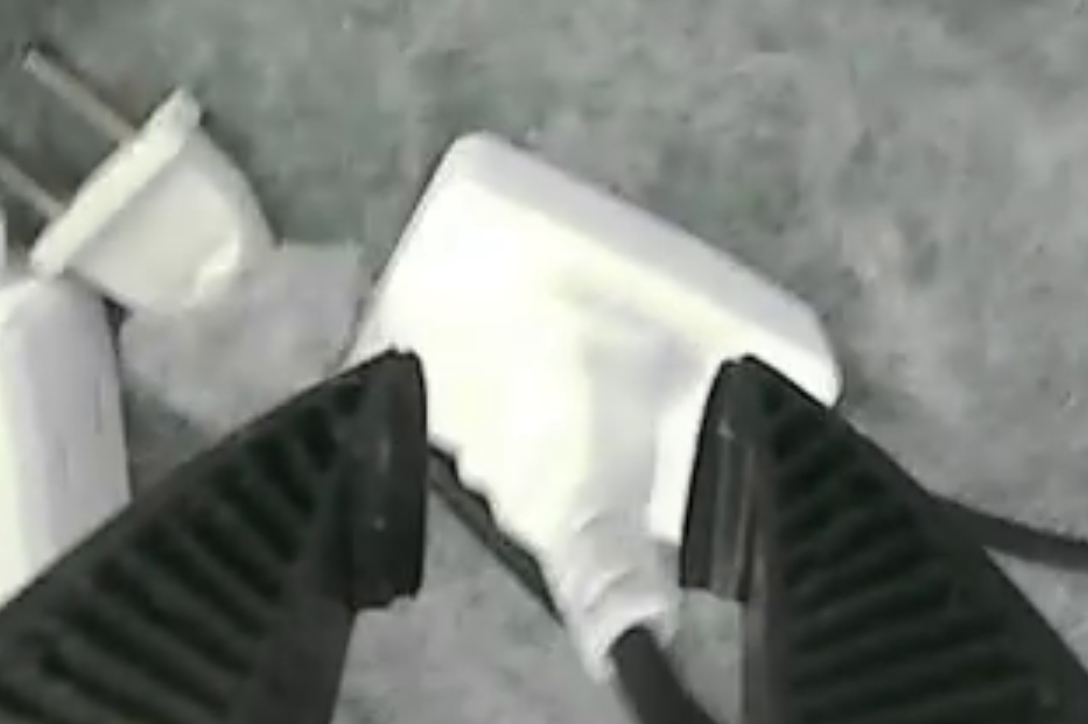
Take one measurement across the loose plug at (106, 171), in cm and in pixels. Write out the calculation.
Physical size ≈ 3.5 cm
Edges: (29, 49), (192, 306)
Size in the image = √((192 - 29)² + (306 - 49)²) = 304 px
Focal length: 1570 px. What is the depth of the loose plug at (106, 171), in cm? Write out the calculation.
Distance = focal length × physical size / size in the image = 1570 × 3.5 / 304 = 18.1 cm
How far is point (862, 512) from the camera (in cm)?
11.0
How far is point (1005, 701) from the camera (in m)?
0.092
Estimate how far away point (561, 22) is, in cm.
17.6
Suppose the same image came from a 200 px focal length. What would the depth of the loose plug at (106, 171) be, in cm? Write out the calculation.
Distance = focal length × physical size / size in the image = 200 × 3.5 / 304 = 2.3 cm
